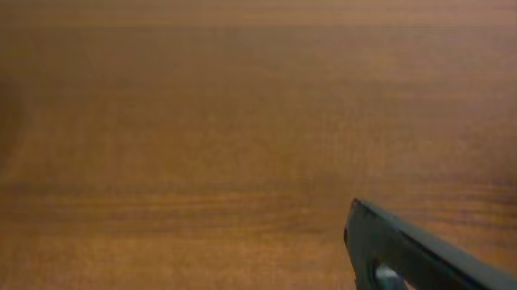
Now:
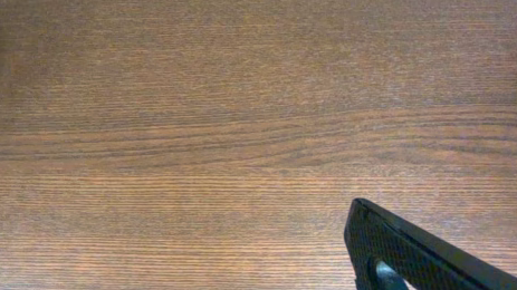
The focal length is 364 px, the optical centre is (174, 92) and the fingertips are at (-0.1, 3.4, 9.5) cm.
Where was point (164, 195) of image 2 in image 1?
[163, 259]
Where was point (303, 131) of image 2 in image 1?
[297, 201]
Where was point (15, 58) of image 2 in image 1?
[34, 137]
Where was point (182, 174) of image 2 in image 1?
[181, 238]
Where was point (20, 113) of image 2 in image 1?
[30, 179]
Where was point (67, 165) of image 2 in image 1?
[67, 227]
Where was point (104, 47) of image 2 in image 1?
[114, 130]
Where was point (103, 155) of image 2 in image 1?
[104, 218]
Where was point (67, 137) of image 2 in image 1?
[71, 201]
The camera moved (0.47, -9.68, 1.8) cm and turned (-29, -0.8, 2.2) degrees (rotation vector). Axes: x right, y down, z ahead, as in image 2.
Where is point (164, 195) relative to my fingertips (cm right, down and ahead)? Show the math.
Same point in image 1: (163, 259)
Lens distortion: small
Without the rotation = (163, 259) rotated by (29, 0.8, -2.2) degrees = (171, 64)
Disparity in y = 64 - 195 = -131 px
Pixels from centre = 64 - 92 = -28 px
Depth = (focal length * move down - pixels from centre * move ahead) / disparity = (364 * (-9.68) - (-28) * 1.8) / (-131) = (-3523.52 - (-50.4)) / (-131) = -3473.12 / (-131) = 26.5 cm
Right of the camera = (x - centre x) * depth / focal length = (164 - 174) * 26.5 / 364 = -0.7 cm
Down from the camera = (y - centre y) * depth / focal length = (195 - 92) * 26.5 / 364 = 7.5 cm
From the fingertips = (right, down, depth) - fingertips = (-0.7, 7.5, 26.5) - (-0.1, 3.4, 9.5) = (-0.6, 4.1, 17.0) cm
Would the fingertips close on that exact spot? no
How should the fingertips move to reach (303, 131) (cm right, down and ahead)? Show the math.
Same point in image 1: (297, 201)
Lens distortion: small
Without the rotation = (297, 201) rotated by (29, 0.8, -2.2) degrees = (301, 8)
Disparity in y = 8 - 131 = -123 px
Pixels from centre = 8 - 92 = -84 px
Depth = (focal length * move down - pixels from centre * move ahead) / disparity = (364 * (-9.68) - (-84) * 1.8) / (-123) = (-3523.52 - (-151.2)) / (-123) = -3372.32 / (-123) = 27.4 cm
Right of the camera = (x - centre x) * depth / focal length = (303 - 174) * 27.4 / 364 = 9.7 cm
Down from the camera = (y - centre y) * depth / focal length = (131 - 92) * 27.4 / 364 = 2.9 cm
From the fingertips = (right, down, depth) - fingertips = (9.7, 2.9, 27.4) - (-0.1, 3.4, 9.5) = (9.8, -0.5, 17.9) cm
Would the fingertips close on that exact spot? no
